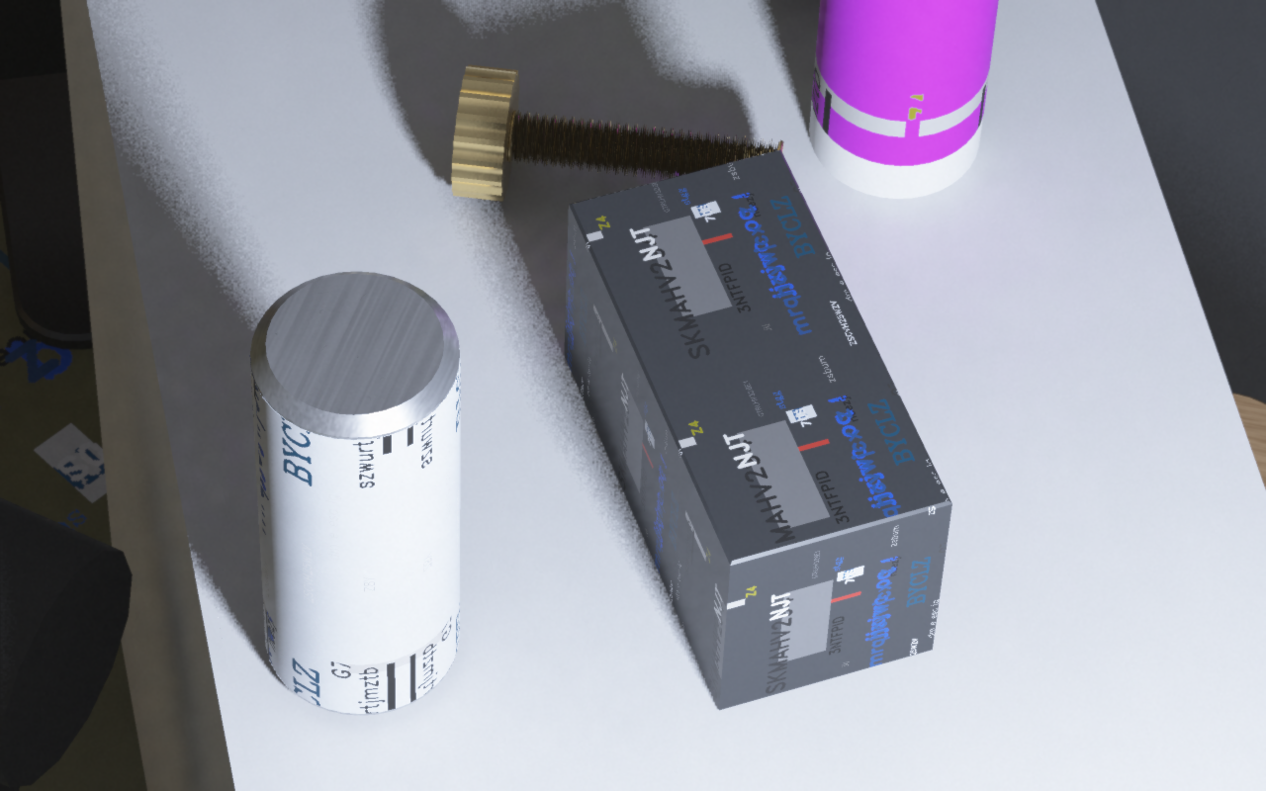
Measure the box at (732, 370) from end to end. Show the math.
True size: about 14.5 cm
Endpoints: (650, 183), (862, 668)
Size in pixels = sqrt((862 - 650)^2 + (668 - 183)^2) = 529 px
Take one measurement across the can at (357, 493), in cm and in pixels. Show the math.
True size: about 5.2 cm
Endpoints: (257, 493), (459, 493)
Size in pixels = 459 - 257 = 202 px
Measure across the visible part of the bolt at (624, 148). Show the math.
True size: about 8.1 cm
Endpoints: (455, 129), (733, 161)
Size in pixels = sqrt((733 - 455)^2 + (161 - 129)^2) = 280 px
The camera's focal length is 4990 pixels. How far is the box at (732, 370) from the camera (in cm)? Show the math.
Depth = focal length * true size / size in pixels = 4990 * 14.5 / 529 = 136.8 cm
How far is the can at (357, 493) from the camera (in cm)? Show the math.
Depth = focal length * true size / size in pixels = 4990 * 5.2 / 202 = 128.5 cm
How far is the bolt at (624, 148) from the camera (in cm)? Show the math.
Depth = focal length * true size / size in pixels = 4990 * 8.1 / 280 = 144.4 cm
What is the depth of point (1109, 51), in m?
1.501
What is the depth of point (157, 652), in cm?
167.2
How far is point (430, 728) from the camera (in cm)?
134.8
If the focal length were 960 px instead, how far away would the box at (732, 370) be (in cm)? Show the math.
Depth = focal length * true size / size in pixels = 960 * 14.5 / 529 = 26.3 cm
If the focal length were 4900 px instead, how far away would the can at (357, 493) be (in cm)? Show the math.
Depth = focal length * true size / size in pixels = 4900 * 5.2 / 202 = 126.1 cm
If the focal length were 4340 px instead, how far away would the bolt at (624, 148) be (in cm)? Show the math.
Depth = focal length * true size / size in pixels = 4340 * 8.1 / 280 = 125.5 cm
